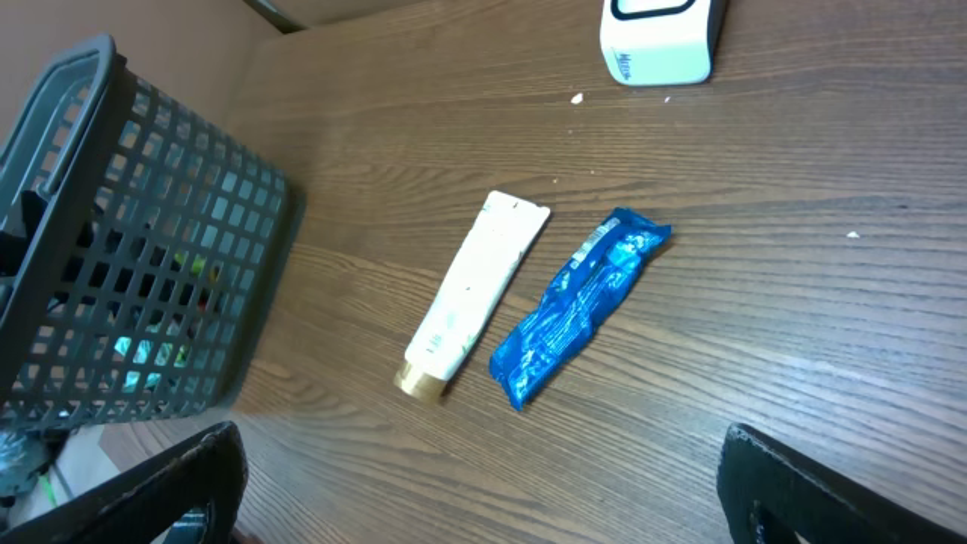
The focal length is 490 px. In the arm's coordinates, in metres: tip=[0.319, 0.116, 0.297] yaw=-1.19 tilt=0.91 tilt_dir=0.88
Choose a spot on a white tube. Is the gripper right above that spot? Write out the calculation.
White tube: pixel (508, 224)
Where the gripper would land: (711, 446)
Offset right in the picture: about -0.152 m
Offset up in the picture: about 0.202 m
Picture right, in the arm's axes = (cos(yaw), sin(yaw)) = (cos(-1.19), sin(-1.19)) = (0.372, -0.928)
Picture up, in the arm's axes = (-sin(yaw), cos(yaw)) = (0.928, 0.372)
Move = offset right * picture right + offset up * picture up = -0.152 * (0.372, -0.928) + 0.202 * (0.928, 0.372) = (0.131, 0.216) m
Target = tip + move = (0.319, 0.116) + (0.131, 0.216) = (0.450, 0.332) m
Length of the move = sqrt(0.131^2 + 0.216^2) = 0.253 m
Lined up (within 0.02 m)? 0.253 >= 0.02, so no
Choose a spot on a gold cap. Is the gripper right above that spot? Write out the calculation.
Gold cap: pixel (420, 386)
Where the gripper would land: (711, 446)
Offset right in the picture: about -0.236 m
Offset up in the picture: about 0.051 m
Picture right, in the arm's axes = (cos(yaw), sin(yaw)) = (cos(-1.19), sin(-1.19)) = (0.372, -0.928)
Picture up, in the arm's axes = (-sin(yaw), cos(yaw)) = (0.928, 0.372)
Move = offset right * picture right + offset up * picture up = -0.236 * (0.372, -0.928) + 0.051 * (0.928, 0.372) = (-0.040, 0.238) m
Target = tip + move = (0.319, 0.116) + (-0.040, 0.238) = (0.279, 0.354) m
Length of the move = sqrt((-0.040)^2 + 0.238^2) = 0.241 m
Lined up (within 0.02 m)? 0.241 >= 0.02, so no
